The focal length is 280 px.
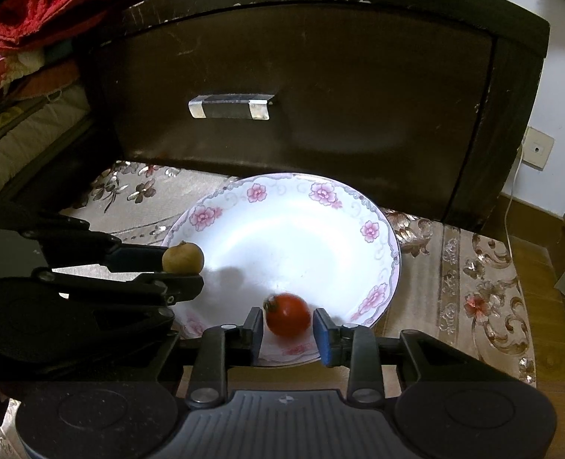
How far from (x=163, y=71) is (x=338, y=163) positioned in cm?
21.6

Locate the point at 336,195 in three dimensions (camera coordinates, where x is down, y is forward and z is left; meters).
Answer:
(-0.030, 0.238, -0.047)

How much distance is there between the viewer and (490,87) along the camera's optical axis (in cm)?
14.6

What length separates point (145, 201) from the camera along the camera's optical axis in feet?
0.986

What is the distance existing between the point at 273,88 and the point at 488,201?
0.227m

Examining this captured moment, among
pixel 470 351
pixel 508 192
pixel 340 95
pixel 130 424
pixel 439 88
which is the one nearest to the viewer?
pixel 130 424

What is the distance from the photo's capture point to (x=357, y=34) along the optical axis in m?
0.168

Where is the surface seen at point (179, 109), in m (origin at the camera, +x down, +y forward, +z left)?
(-0.138, 0.278, 0.117)

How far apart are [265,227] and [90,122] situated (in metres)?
0.363

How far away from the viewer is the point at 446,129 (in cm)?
19.0

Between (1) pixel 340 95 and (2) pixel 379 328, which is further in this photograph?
(1) pixel 340 95

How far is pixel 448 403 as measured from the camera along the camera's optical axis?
0.045 metres

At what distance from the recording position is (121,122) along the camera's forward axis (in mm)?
325

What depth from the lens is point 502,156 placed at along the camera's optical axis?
0.579 ft

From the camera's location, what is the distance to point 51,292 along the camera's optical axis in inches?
2.89

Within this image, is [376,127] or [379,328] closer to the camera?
[379,328]

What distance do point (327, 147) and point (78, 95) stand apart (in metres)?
0.384

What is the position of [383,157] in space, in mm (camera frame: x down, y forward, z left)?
(-66, 234, -91)

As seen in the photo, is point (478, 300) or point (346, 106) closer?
point (478, 300)

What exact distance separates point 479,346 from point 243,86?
296 millimetres

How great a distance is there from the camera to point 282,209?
0.830 feet

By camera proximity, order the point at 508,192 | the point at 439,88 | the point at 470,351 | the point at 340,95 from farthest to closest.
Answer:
the point at 508,192 > the point at 340,95 > the point at 439,88 > the point at 470,351

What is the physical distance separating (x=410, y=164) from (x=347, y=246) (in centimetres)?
9.7
